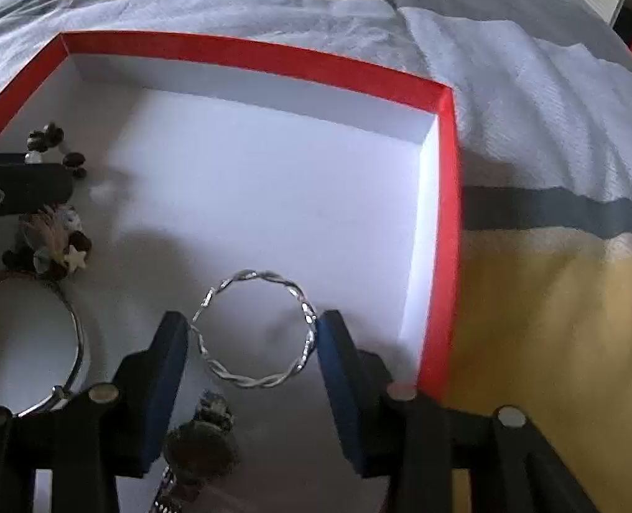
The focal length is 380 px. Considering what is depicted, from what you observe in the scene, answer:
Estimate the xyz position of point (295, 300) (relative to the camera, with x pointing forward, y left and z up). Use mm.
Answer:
(139, 7, -16)

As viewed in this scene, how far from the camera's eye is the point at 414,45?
220 mm

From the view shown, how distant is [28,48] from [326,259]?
0.914 ft

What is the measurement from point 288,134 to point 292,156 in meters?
0.01

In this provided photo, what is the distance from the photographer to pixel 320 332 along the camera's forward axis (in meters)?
0.12

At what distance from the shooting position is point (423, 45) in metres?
0.22

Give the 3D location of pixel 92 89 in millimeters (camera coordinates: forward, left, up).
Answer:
(174, 125, 94)

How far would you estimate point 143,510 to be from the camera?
9.9cm

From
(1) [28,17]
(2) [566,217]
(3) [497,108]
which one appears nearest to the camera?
(2) [566,217]

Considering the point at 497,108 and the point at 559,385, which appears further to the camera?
the point at 497,108

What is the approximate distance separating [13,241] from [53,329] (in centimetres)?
5.0

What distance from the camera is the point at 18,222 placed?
0.14 m

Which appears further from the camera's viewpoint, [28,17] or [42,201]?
[28,17]

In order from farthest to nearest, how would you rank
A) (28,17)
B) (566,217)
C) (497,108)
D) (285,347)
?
(28,17) > (497,108) > (566,217) > (285,347)

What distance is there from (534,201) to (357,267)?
0.10m

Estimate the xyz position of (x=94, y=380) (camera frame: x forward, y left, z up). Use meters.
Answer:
(0.117, 0.078, -0.048)

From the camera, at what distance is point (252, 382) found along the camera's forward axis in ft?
0.40

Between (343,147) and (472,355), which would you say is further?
(343,147)

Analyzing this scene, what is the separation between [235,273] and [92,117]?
4.71 inches

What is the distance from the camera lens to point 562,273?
0.15 meters

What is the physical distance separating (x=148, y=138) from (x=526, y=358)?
19.4 centimetres

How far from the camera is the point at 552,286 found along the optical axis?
0.14 meters

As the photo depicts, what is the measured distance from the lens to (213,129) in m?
0.17
